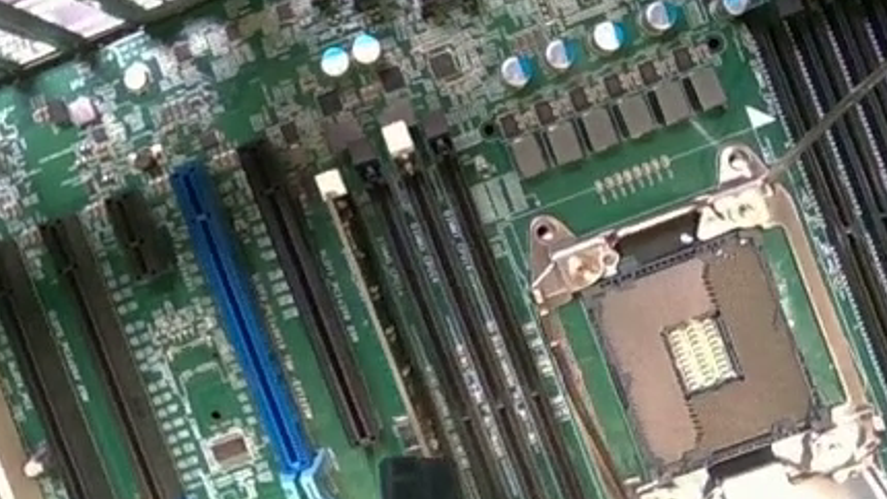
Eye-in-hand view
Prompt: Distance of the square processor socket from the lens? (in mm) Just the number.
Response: 226

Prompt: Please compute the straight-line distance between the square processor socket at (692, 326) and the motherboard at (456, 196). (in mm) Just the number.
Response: 76

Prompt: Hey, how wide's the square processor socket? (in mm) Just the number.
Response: 49

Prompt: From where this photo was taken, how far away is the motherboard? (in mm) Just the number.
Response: 224

